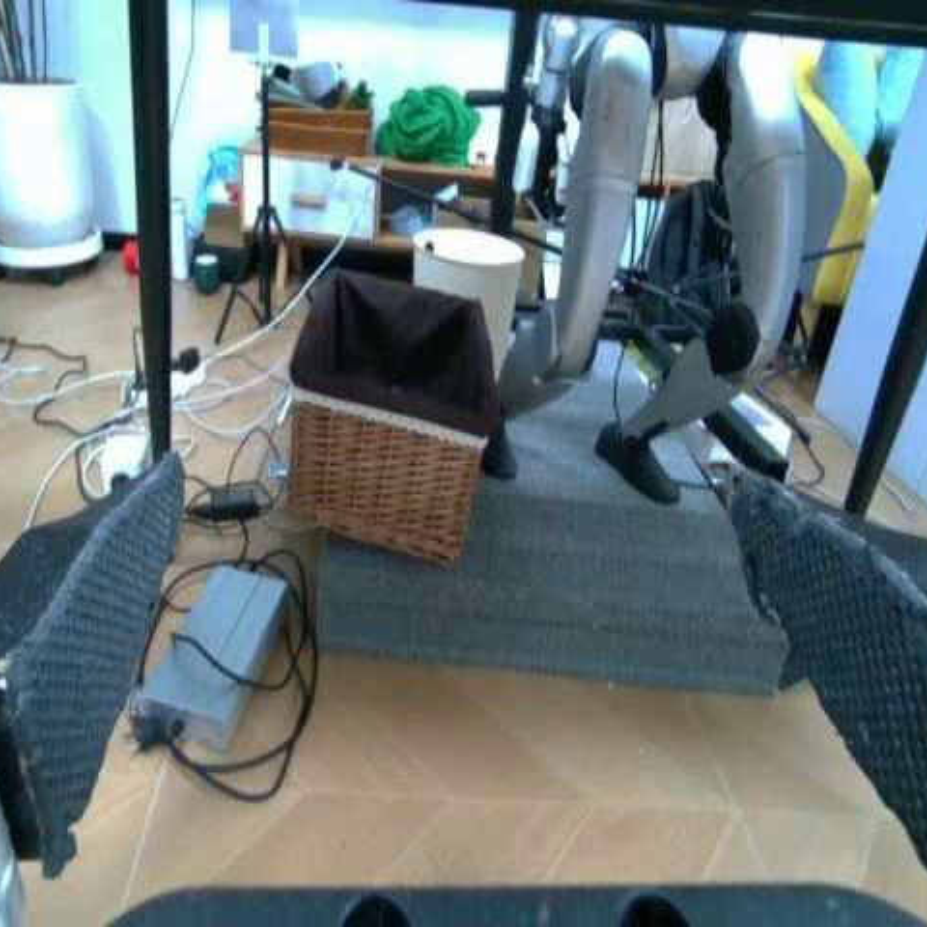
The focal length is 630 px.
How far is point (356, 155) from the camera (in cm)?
218.0
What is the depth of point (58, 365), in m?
1.750
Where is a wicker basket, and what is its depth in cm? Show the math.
Position in the image: (381, 477)
Endpoints: (293, 455), (470, 502)
Apparent size = sqrt((470 - 293)^2 + (502 - 455)^2) = 183 px
Actual size ≈ 28.4 cm
Depth = focal length * actual size / apparent size = 630 * 28.4 / 183 = 97.8 cm
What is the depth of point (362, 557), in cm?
101.6
